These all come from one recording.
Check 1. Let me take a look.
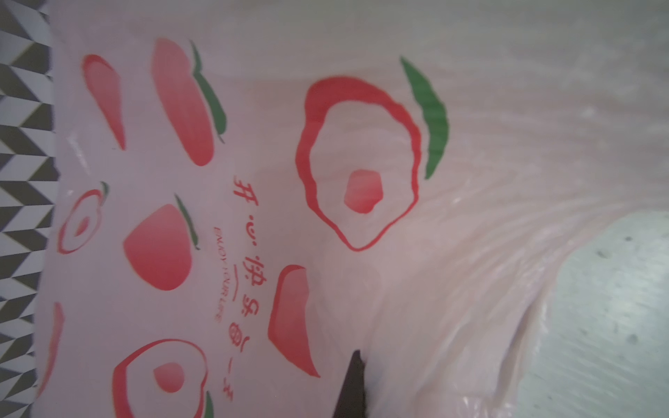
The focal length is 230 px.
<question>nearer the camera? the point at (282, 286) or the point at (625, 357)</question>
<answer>the point at (625, 357)</answer>
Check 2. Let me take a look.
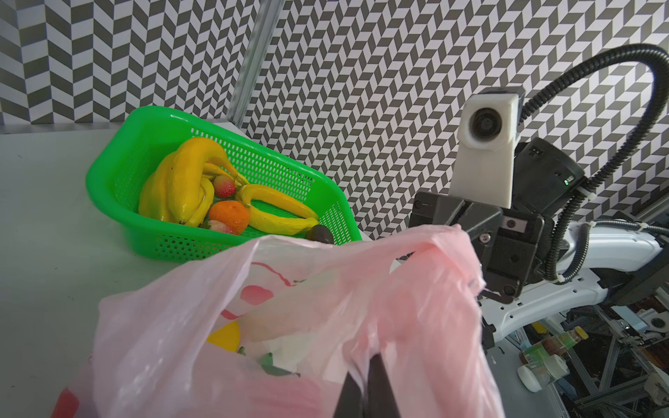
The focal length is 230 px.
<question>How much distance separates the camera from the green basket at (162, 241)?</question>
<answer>28.8 centimetres</answer>
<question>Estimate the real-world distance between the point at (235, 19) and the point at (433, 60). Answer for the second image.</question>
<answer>46.3 centimetres</answer>
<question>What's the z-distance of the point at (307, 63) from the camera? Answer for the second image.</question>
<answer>61.6 centimetres</answer>
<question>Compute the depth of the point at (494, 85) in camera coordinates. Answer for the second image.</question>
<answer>55.0 centimetres</answer>
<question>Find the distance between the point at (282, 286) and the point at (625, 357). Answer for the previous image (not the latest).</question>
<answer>17.6 centimetres</answer>
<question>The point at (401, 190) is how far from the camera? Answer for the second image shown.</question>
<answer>69.8 centimetres</answer>
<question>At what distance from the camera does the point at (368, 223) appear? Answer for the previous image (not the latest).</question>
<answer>13.7 centimetres</answer>
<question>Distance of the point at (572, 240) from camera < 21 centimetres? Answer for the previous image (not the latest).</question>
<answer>yep</answer>
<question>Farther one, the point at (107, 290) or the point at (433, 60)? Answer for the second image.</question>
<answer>the point at (433, 60)</answer>
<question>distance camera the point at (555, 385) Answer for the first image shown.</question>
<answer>10.9 centimetres</answer>
